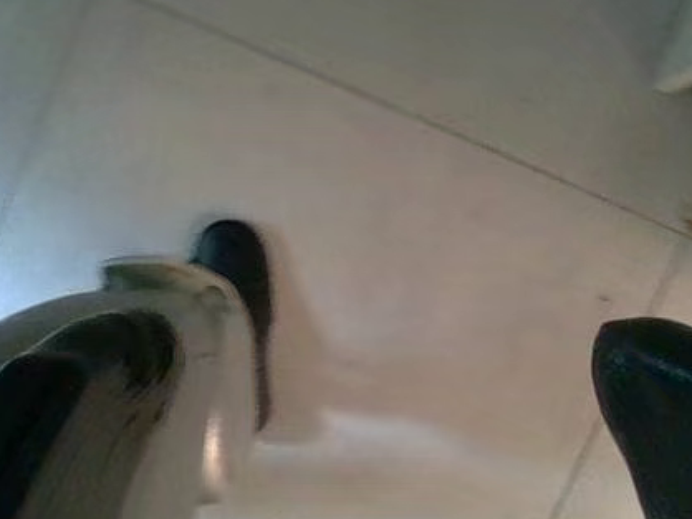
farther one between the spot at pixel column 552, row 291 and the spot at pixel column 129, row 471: The spot at pixel column 552, row 291.
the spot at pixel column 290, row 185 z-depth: 0.586 m.
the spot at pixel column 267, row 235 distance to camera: 0.592 m.
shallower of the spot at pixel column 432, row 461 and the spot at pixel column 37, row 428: The spot at pixel column 37, row 428.
